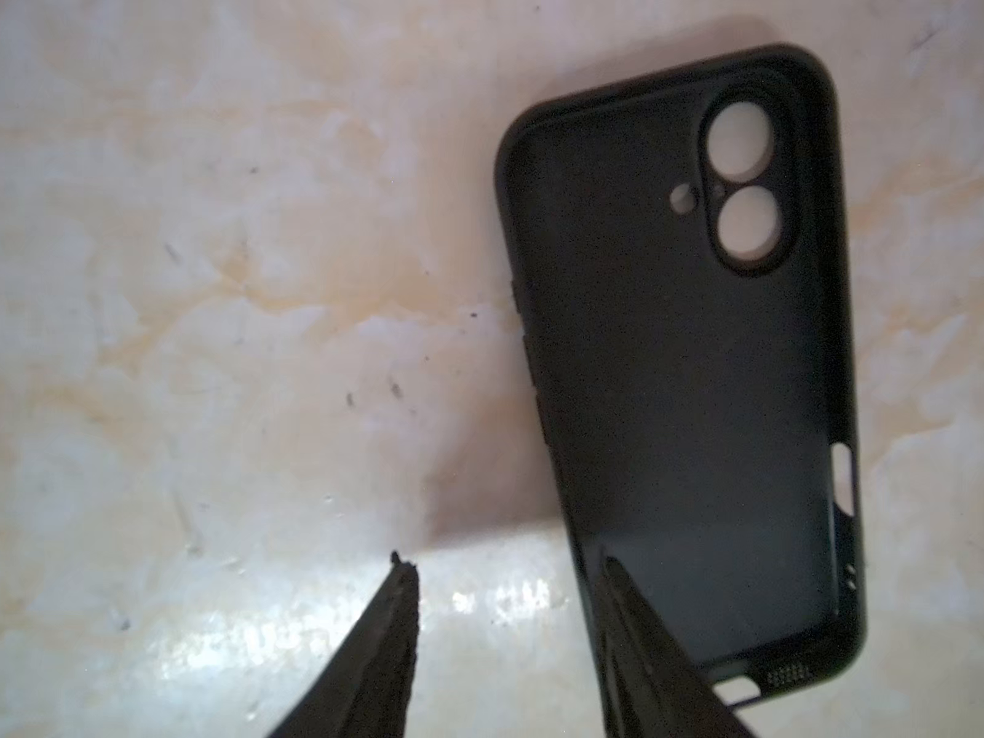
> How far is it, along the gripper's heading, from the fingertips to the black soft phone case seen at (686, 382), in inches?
Around 1.0in forward.
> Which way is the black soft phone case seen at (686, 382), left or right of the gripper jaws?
I'd say right.
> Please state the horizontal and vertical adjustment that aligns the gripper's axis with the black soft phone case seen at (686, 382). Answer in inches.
Move 1.8in right and 1.5in up.
